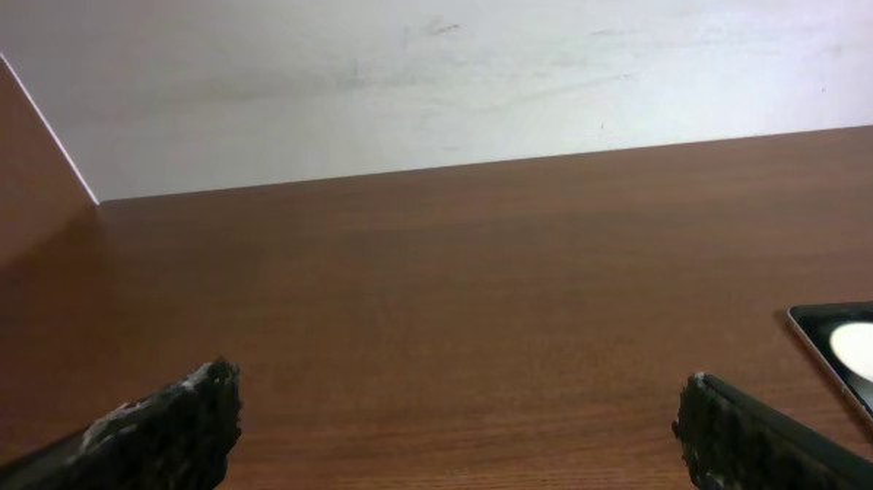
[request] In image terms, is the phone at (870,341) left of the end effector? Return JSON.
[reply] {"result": false}
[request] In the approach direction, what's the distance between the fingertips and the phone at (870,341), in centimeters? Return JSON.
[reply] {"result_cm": 16.2}
